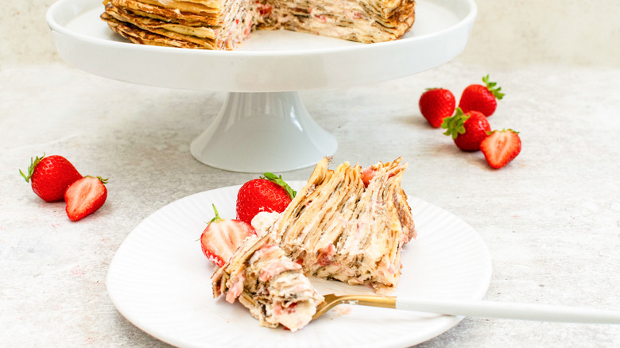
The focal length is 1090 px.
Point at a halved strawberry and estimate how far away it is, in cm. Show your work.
Pixel: (223, 237)
Edges: (204, 254), (242, 221)
Apparent size = sqrt((242 - 204)^2 + (254 - 221)^2) = 50 px
Physical size ≈ 2.8 cm
Distance from the camera = focal length * physical size / apparent size = 1090 * 2.8 / 50 = 61.0 cm
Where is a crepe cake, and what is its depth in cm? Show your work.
Pixel: (321, 242)
Edges: (229, 301), (402, 190)
Apparent size = sqrt((402 - 229)^2 + (301 - 190)^2) = 206 px
Physical size ≈ 10.9 cm
Distance from the camera = focal length * physical size / apparent size = 1090 * 10.9 / 206 = 57.7 cm
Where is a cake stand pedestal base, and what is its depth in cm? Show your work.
Pixel: (263, 134)
Edges: (191, 142), (333, 136)
Apparent size = sqrt((333 - 191)^2 + (142 - 136)^2) = 142 px
Physical size ≈ 10.4 cm
Distance from the camera = focal length * physical size / apparent size = 1090 * 10.4 / 142 = 79.8 cm
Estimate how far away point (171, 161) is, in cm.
80.8
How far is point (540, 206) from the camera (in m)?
0.725
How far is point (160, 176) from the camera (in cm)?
77.9
